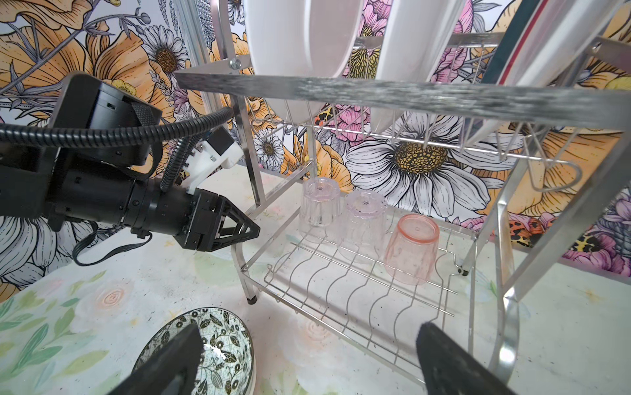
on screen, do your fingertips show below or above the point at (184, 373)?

above

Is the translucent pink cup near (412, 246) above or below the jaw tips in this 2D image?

above

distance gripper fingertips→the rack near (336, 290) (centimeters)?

approximately 32 centimeters

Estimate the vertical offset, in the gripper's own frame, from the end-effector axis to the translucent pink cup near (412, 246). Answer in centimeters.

down by 9 centimeters

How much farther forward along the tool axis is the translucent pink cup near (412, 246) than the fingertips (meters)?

approximately 0.19 meters

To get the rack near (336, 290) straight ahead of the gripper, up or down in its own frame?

down

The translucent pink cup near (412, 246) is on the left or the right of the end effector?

right

